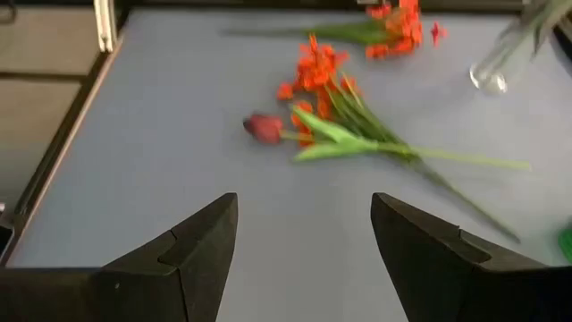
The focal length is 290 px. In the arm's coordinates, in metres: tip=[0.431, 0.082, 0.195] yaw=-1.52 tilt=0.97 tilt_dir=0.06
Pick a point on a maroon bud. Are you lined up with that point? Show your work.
Maroon bud: pixel (264, 127)
Spot straight below the gripper: (298, 299)
Offset right in the picture ≈ -0.036 m
Offset up in the picture ≈ 0.177 m
Picture right, in the arm's axes = (cos(yaw), sin(yaw)) = (cos(-1.52), sin(-1.52)) = (0.051, -0.999)
Picture up, in the arm's axes = (-sin(yaw), cos(yaw)) = (0.999, 0.051)
Move = offset right × picture right + offset up × picture up = -0.036 × (0.051, -0.999) + 0.177 × (0.999, 0.051) = (0.175, 0.045) m
Target = tip + move = (0.431, 0.082) + (0.175, 0.045) = (0.606, 0.127) m
Length of the move = √(0.175² + 0.045²) = 0.181 m
Lined up (within 0.02 m)? 0.181 ≥ 0.02, so no
